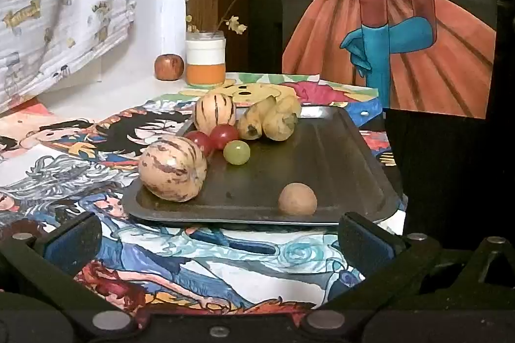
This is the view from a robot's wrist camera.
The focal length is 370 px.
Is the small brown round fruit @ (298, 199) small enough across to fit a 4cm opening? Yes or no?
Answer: Yes
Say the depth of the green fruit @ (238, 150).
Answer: Approximately 34.8cm
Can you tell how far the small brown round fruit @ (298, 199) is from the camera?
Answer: Approximately 23.8cm
